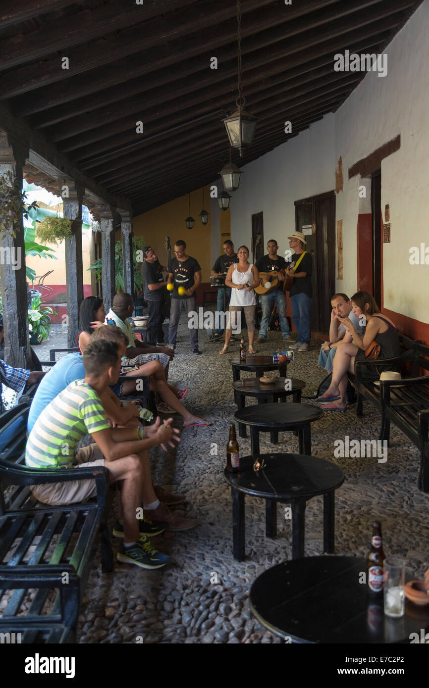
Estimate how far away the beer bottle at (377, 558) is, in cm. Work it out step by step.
Edges: (378, 521), (373, 596)
Actual span ~ 24.0 cm
Apparent span = sqrt((378 - 373)**2 + (596 - 521)**2) = 75 px
Focal length ~ 590 px
Depth = focal length * actual span / apparent span = 590 * 24.0 / 75 = 188.8 cm
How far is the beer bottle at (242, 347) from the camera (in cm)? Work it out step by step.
Edges: (242, 335), (242, 362)
Actual span ~ 26.7 cm
Apparent span = 362 - 335 = 27 px
Depth = focal length * actual span / apparent span = 590 * 26.7 / 27 = 583.4 cm
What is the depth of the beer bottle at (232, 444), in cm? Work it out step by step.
Edges: (232, 423), (232, 471)
Actual span ~ 23.8 cm
Apparent span = 471 - 423 = 48 px
Depth = focal length * actual span / apparent span = 590 * 23.8 / 48 = 292.5 cm
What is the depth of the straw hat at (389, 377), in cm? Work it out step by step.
Edges: (373, 382), (401, 375)
Actual span ~ 23.2 cm
Apparent span = sqrt((401 - 373)**2 + (382 - 375)**2) = 29 px
Depth = focal length * actual span / apparent span = 590 * 23.2 / 29 = 472.0 cm
